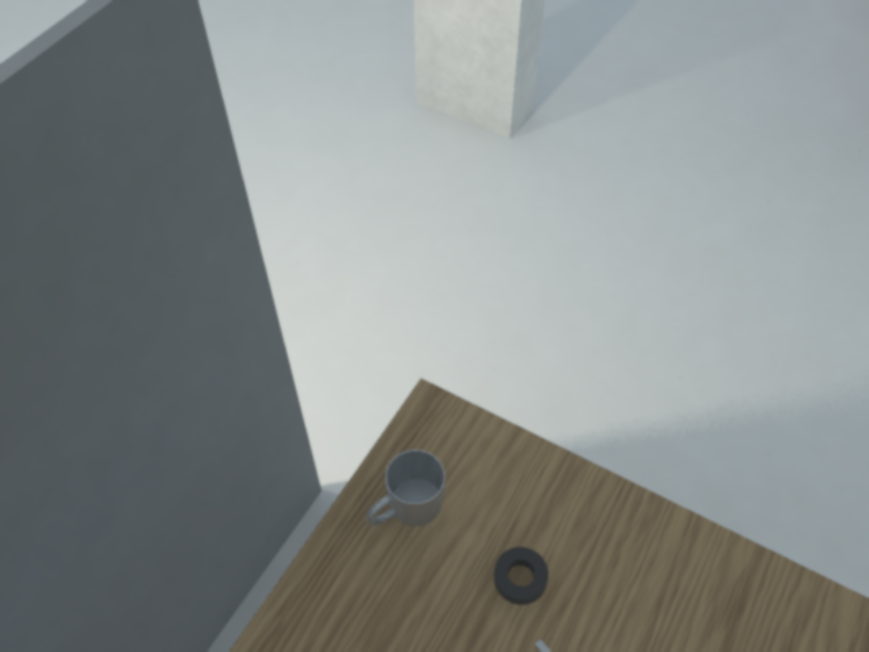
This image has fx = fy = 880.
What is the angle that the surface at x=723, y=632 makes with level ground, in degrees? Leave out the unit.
0
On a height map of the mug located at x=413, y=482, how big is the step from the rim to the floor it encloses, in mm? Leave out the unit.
70
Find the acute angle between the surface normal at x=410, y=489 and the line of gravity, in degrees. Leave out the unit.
0
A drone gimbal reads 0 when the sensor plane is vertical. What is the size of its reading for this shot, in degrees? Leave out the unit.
54
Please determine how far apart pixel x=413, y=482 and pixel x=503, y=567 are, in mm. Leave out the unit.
160
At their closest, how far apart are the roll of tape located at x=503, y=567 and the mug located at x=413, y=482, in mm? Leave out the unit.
93
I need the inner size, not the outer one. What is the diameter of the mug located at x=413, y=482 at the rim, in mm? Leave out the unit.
69
